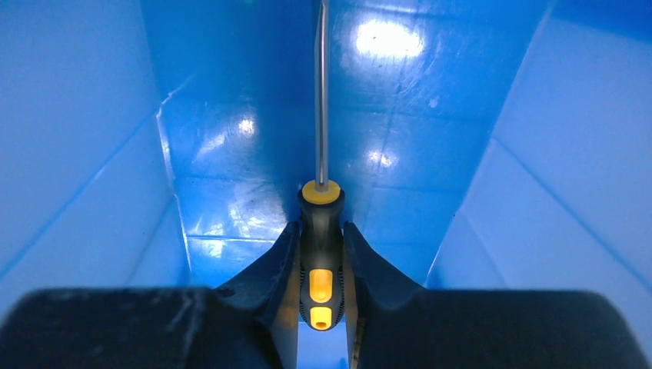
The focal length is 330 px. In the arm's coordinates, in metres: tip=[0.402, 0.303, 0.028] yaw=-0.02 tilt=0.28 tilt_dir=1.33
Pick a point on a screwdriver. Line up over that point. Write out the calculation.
Screwdriver: pixel (320, 194)
Where the gripper would land: (323, 228)
Error right in the picture ≈ -0.001 m
Error up in the picture ≈ 0.024 m
Picture right, in the arm's axes = (cos(yaw), sin(yaw)) = (cos(-0.02), sin(-0.02)) = (1.000, -0.020)
Picture up, in the arm's axes = (-sin(yaw), cos(yaw)) = (0.020, 1.000)
Move = error right × picture right + error up × picture up = -0.001 × (1.000, -0.020) + 0.024 × (0.020, 1.000) = (-0.001, 0.024) m
New position = tip + move = (0.402, 0.303) + (-0.001, 0.024) = (0.401, 0.327) m
Length of the move = √((-0.001)² + 0.024²) = 0.024 m
Already lined up (within 0.02 m)? 0.024 ≥ 0.02, so no
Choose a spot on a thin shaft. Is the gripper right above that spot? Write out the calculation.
Thin shaft: pixel (322, 23)
Where the gripper would land: (323, 228)
Error right in the picture ≈ 0.000 m
Error up in the picture ≈ 0.084 m
Picture right, in the arm's axes = (cos(yaw), sin(yaw)) = (cos(-0.02), sin(-0.02)) = (1.000, -0.020)
Picture up, in the arm's axes = (-sin(yaw), cos(yaw)) = (0.020, 1.000)
Move = error right × picture right + error up × picture up = 0.000 × (1.000, -0.020) + 0.084 × (0.020, 1.000) = (0.002, 0.084) m
New position = tip + move = (0.402, 0.303) + (0.002, 0.084) = (0.404, 0.387) m
Length of the move = √(0.002² + 0.084²) = 0.084 m
Lined up (within 0.02 m)? 0.084 ≥ 0.02, so no
